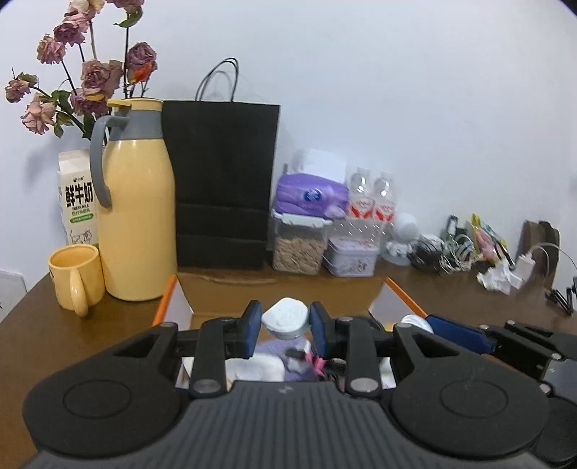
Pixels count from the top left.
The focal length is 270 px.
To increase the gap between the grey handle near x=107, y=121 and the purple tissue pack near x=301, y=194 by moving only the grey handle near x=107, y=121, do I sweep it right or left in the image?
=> left
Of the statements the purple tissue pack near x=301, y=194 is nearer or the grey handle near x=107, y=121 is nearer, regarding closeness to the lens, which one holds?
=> the grey handle is nearer
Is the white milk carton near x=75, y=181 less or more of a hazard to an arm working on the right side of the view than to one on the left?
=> less
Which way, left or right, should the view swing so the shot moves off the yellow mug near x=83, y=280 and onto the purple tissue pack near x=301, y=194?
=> right
